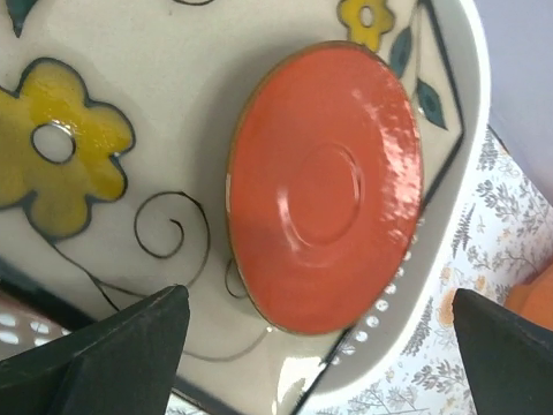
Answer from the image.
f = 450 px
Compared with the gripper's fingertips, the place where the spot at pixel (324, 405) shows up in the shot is lower.
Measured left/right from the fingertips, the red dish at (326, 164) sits 2 millimetres right.
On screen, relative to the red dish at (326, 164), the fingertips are lower.
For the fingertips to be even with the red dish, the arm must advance 63 millimetres.
